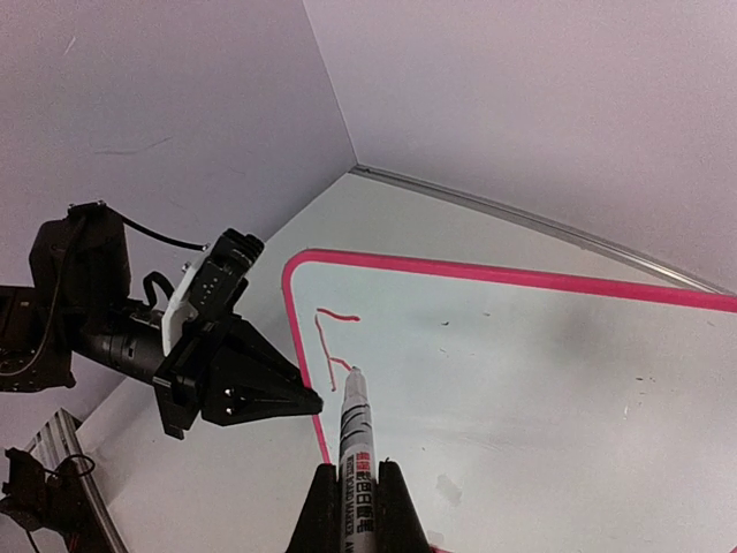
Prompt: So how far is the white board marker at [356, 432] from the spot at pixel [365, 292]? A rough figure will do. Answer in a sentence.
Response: It's about 103 mm.

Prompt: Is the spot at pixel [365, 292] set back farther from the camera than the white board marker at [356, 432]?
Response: yes

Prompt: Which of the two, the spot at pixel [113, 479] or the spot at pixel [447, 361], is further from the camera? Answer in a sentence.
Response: I'd go with the spot at pixel [113, 479].

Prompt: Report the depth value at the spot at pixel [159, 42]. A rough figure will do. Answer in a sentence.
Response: It's about 449 mm away.

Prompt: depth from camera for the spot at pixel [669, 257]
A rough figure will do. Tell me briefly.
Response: Maybe 440 mm.

